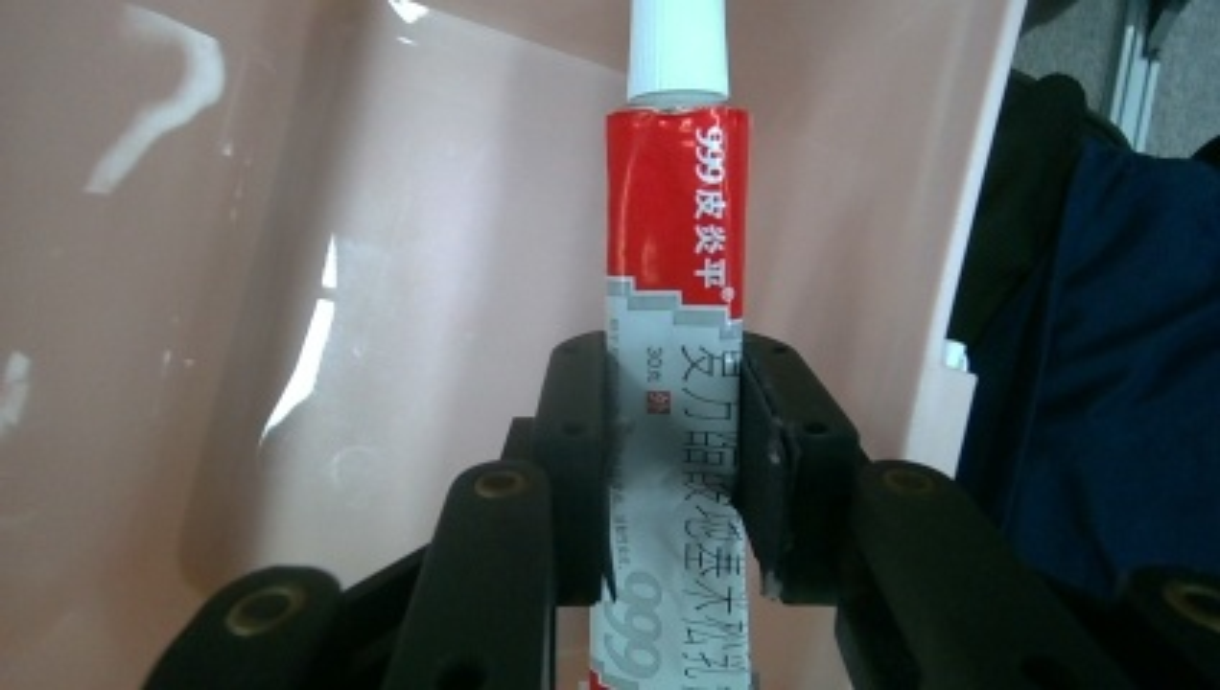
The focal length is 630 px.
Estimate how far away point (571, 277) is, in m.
0.218
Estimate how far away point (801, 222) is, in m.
0.163
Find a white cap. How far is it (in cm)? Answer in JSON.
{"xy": [680, 53], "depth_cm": 9.2}
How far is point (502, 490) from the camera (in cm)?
7.1
